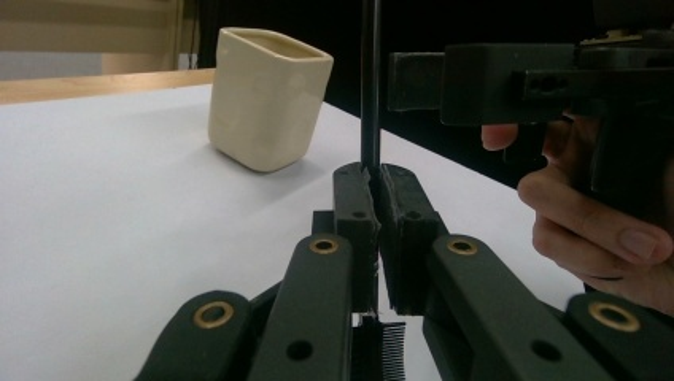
From the image, the width of the cup at pixel (272, 70) is estimated at 95 millimeters.
